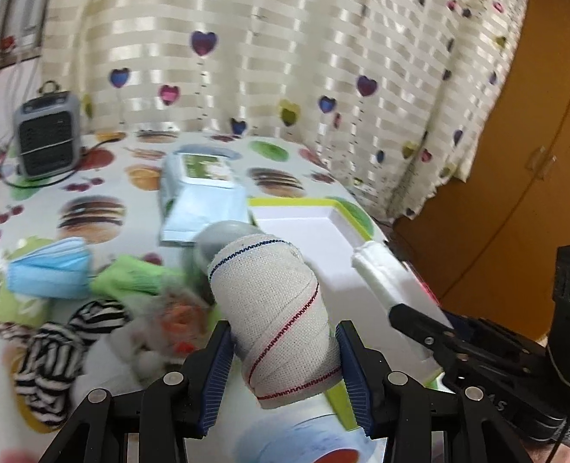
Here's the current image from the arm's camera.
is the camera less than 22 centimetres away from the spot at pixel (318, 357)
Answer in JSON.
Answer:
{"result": true}
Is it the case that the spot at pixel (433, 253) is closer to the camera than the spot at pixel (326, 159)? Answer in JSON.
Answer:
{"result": false}
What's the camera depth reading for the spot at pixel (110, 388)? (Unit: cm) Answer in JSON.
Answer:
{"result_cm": 11.1}
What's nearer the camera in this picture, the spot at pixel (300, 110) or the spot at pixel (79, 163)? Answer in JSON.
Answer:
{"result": "spot at pixel (79, 163)"}
